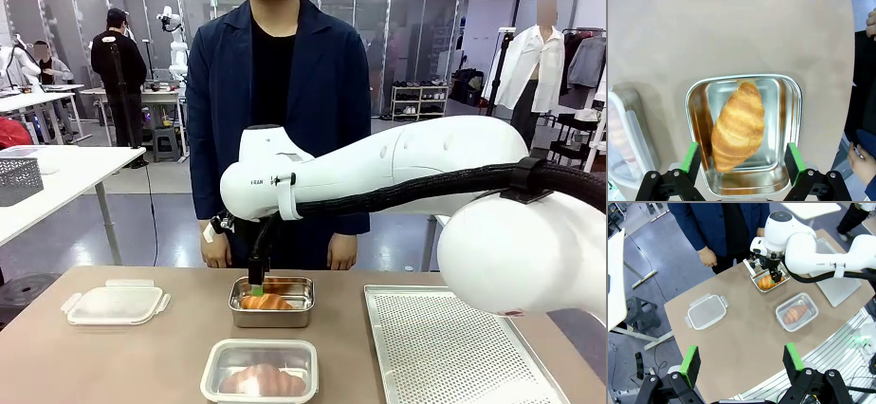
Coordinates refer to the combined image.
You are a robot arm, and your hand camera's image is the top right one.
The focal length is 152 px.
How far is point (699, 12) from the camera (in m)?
0.174
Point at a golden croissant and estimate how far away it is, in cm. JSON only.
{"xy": [738, 125], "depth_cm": 17.4}
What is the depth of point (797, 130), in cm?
17.8
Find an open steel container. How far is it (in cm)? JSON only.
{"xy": [792, 121], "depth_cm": 18.4}
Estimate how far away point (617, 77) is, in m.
0.200
